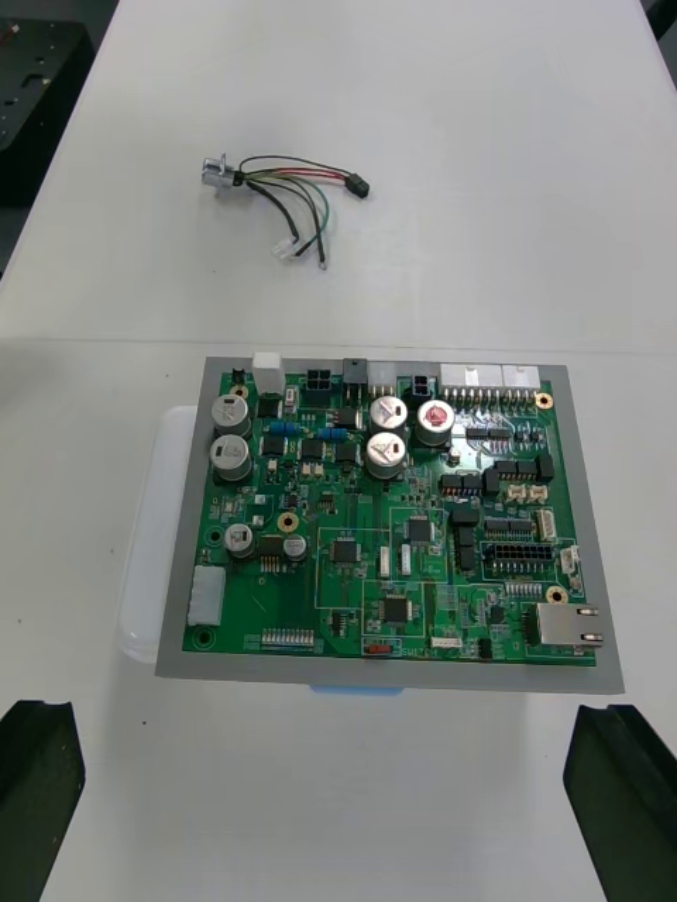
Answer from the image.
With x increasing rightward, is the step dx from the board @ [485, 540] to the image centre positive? no
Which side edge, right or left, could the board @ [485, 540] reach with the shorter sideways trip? right
